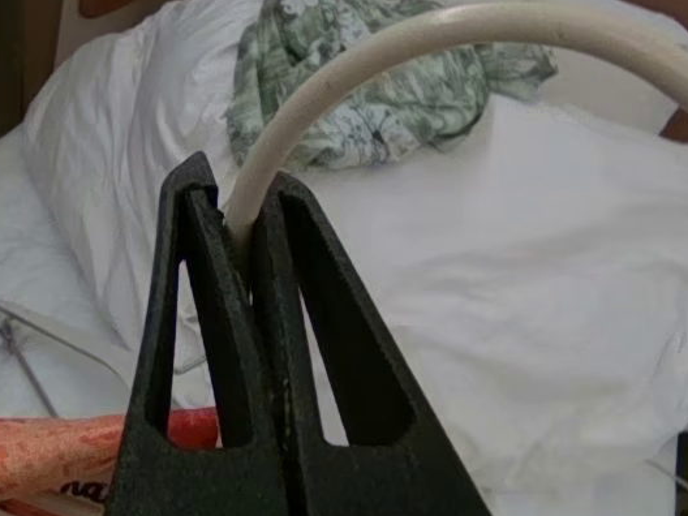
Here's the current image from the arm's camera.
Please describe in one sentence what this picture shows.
A black gripper holds a curved, cream-coloured tube-like object above white, soft-looking material, with a crumpled green-and-white patterned fabric behind it and a red-orange item at the lower left.
How much depth separates point <426, 249> from point <643, 142>?
198 mm
Is the big white pillow seen at <514, 270> in excess of 2100 mm from the lens? Reply YES or NO.
NO
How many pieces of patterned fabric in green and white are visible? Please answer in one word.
One
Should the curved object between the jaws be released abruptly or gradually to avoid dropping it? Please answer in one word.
Gradually
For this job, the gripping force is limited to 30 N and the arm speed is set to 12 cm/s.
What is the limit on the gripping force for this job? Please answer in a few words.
30 N
